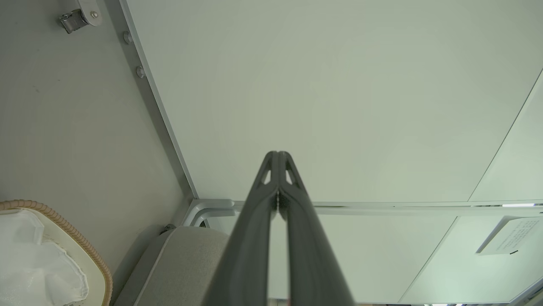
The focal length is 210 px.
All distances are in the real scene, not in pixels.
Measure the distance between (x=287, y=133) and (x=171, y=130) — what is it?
42.6cm

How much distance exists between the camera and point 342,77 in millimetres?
594

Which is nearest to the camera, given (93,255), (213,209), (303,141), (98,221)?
(93,255)

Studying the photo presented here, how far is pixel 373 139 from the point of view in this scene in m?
0.687

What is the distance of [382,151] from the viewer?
704 millimetres

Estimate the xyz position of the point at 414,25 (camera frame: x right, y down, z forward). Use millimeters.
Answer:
(340, -295, 489)

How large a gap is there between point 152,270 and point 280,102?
601 millimetres

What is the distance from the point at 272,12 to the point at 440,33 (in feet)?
1.348

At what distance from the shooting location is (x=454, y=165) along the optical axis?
0.677 m

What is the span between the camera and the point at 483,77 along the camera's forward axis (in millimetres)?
515

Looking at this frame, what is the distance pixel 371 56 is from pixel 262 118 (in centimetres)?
35.6

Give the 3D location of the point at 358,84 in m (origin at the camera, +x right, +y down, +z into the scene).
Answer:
(0.246, -0.181, 0.598)

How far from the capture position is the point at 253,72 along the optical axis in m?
0.607

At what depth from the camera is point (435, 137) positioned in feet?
2.092

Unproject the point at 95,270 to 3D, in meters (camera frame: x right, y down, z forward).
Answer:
(-0.322, 0.222, 0.358)

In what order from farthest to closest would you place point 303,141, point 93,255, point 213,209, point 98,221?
1. point 213,209
2. point 303,141
3. point 98,221
4. point 93,255

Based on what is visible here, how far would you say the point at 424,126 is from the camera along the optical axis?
24.67 inches

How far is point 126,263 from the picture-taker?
0.598m

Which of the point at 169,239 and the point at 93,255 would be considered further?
the point at 169,239

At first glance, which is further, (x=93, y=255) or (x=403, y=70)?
(x=403, y=70)

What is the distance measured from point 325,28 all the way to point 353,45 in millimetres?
86

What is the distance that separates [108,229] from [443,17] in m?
0.985

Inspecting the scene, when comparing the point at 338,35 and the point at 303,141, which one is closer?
the point at 338,35
